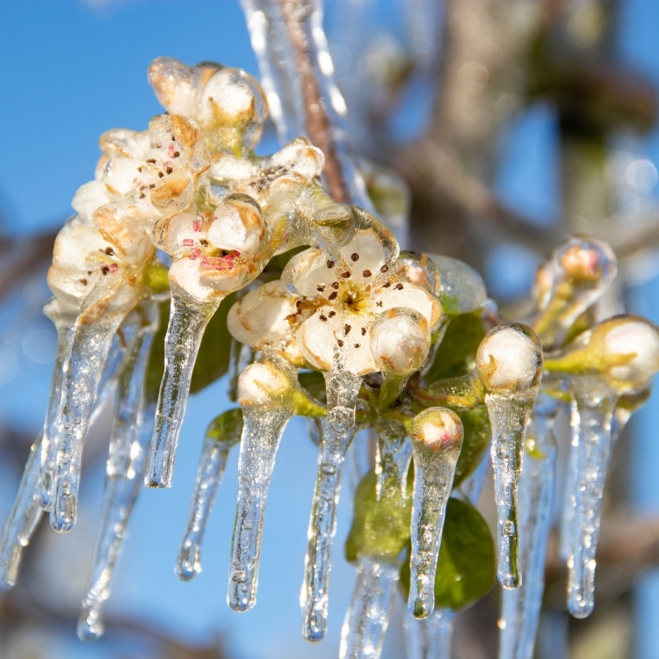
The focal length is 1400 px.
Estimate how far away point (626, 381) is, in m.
0.233
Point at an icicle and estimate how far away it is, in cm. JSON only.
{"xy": [122, 471], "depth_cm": 23.9}
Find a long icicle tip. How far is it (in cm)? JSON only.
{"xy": [508, 426], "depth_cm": 20.8}
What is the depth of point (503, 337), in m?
0.208
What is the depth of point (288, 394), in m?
0.210
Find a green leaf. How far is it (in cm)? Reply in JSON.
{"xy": [460, 559], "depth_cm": 23.0}
